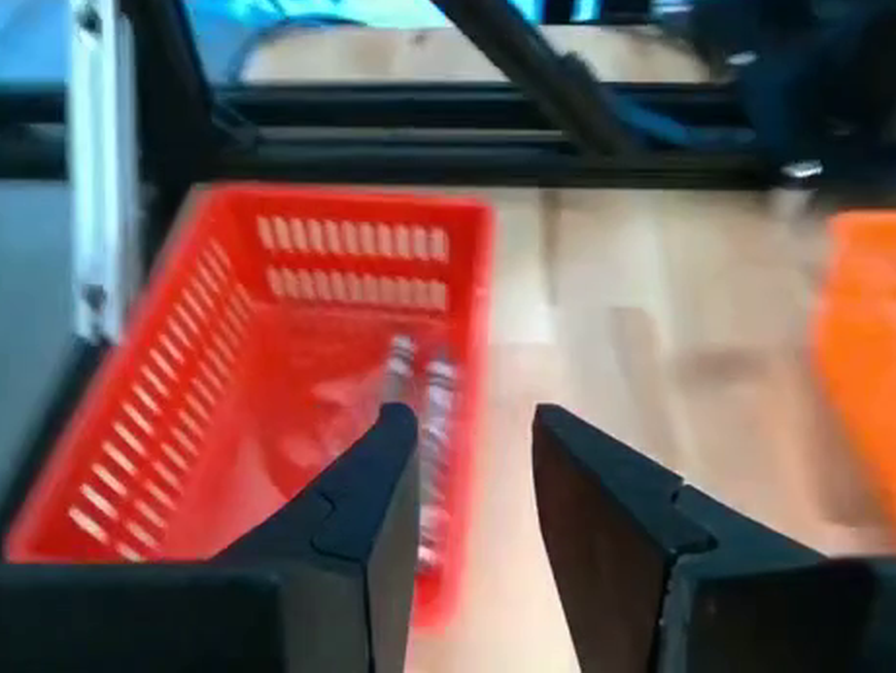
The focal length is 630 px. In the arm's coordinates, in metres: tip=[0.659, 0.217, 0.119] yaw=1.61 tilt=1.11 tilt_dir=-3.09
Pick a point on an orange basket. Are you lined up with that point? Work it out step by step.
Orange basket: pixel (308, 273)
Going straight down, the gripper lands at: (474, 636)
Error right in the picture ≈ -0.065 m
Error up in the picture ≈ 0.138 m
Picture right, in the arm's axes = (cos(yaw), sin(yaw)) = (cos(1.61), sin(1.61)) = (-0.039, 0.999)
Picture up, in the arm's axes = (-sin(yaw), cos(yaw)) = (-0.999, -0.039)
Move = error right × picture right + error up × picture up = -0.065 × (-0.039, 0.999) + 0.138 × (-0.999, -0.039) = (-0.135, -0.070) m
Goal = tip + move = (0.659, 0.217) + (-0.135, -0.070) = (0.524, 0.147) m
Distance to move = √((-0.135)² + (-0.070)²) = 0.152 m
Lined up (within 0.02 m)? 0.152 ≥ 0.02, so no
